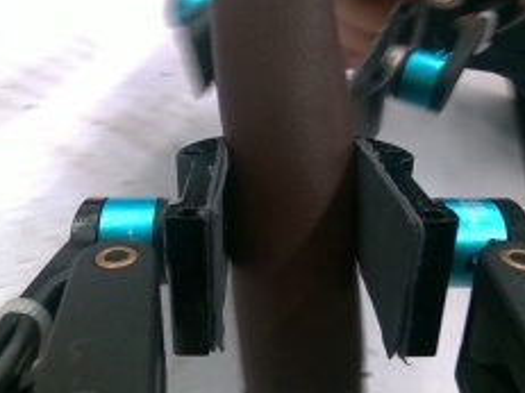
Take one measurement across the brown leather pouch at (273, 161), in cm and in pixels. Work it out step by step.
Real span: about 2.4 cm
Opposite edges: (231, 164), (351, 156)
Apparent span = sqrt((351 - 231)^2 + (164 - 156)^2) = 120 px
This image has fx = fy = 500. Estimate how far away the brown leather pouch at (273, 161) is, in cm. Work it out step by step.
Distance = focal length * real span / apparent span = 500 * 2.4 / 120 = 10.0 cm
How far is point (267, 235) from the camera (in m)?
0.096
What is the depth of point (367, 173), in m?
0.091
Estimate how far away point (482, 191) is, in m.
0.256
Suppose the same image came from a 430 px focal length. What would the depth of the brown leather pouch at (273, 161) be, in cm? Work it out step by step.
Distance = focal length * real span / apparent span = 430 * 2.4 / 120 = 8.6 cm
